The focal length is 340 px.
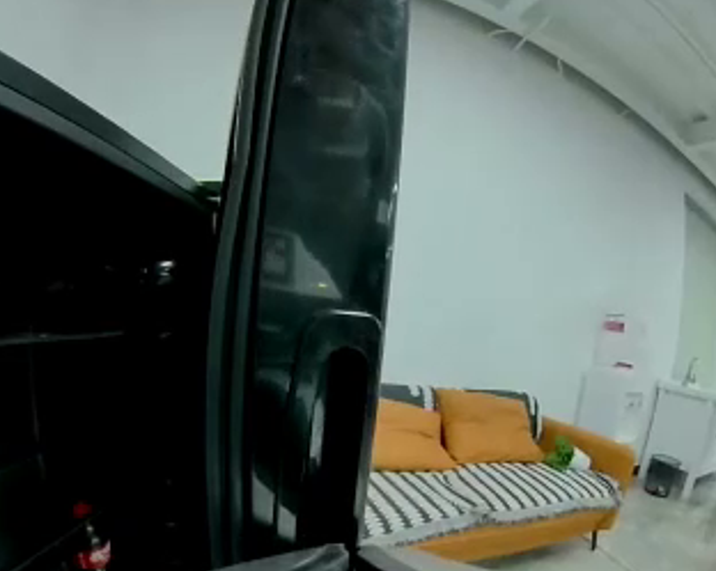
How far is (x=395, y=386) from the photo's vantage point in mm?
1485

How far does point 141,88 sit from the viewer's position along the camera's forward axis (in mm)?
1313

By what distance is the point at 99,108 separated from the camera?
49.35 inches

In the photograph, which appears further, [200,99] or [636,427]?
[636,427]

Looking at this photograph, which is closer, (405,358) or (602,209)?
(405,358)

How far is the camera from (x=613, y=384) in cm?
164.2

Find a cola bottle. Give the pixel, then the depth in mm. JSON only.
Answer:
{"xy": [90, 549], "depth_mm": 314}

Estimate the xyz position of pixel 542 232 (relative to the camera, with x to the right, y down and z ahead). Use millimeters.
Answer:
(1007, -323, 1825)

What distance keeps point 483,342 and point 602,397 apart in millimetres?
843

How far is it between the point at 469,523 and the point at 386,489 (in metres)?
0.288

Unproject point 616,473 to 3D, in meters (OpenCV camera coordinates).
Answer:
(1.140, 0.747, 1.140)

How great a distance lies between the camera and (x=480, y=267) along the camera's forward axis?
170.0cm

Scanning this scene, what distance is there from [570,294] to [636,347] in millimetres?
497

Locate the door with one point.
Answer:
[331, 223]

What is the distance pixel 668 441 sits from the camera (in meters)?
1.987

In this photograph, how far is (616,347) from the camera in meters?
1.743

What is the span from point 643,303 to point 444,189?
1.710 m

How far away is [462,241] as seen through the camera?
66.11 inches

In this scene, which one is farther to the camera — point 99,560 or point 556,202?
point 556,202
